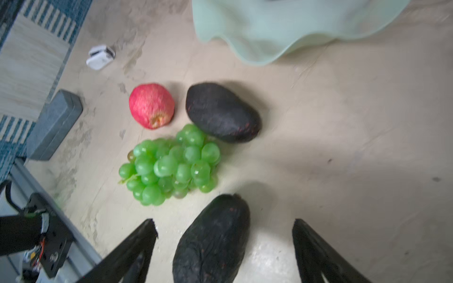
Query: Suppose a fan blew on the red apple from the side that faces the centre of the picture. Which way would it get pushed, left or right?
Result: Left.
Query: To blur out the red apple for privacy, which half of the image can stay sharp, left or right?
Result: Right.
